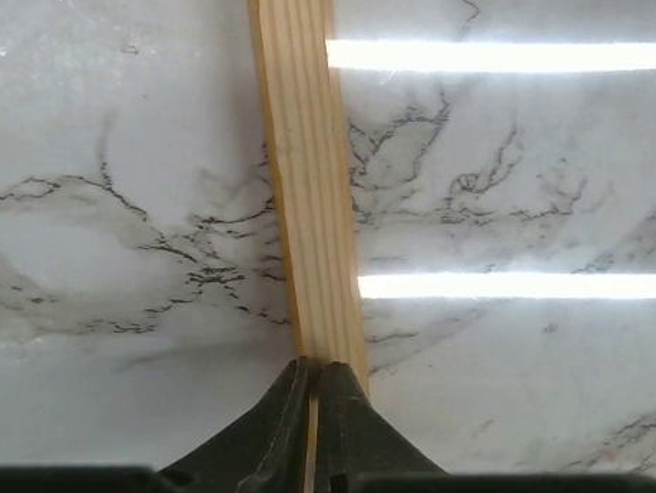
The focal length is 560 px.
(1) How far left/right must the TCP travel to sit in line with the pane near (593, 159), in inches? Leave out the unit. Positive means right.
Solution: +3.4
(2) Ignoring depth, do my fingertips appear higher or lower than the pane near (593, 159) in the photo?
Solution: lower
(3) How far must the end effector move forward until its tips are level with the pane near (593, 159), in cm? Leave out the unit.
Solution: 7.1
